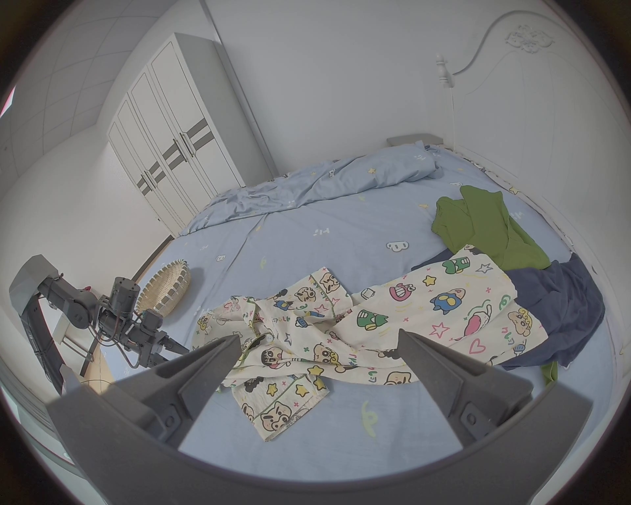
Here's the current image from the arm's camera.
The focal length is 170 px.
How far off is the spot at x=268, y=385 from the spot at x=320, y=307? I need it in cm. About 18 centimeters
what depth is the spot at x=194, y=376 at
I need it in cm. About 5 centimeters
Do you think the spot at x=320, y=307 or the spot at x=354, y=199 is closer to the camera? The spot at x=320, y=307
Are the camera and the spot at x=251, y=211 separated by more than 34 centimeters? Yes
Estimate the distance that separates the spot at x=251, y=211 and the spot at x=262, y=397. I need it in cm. About 79 centimeters
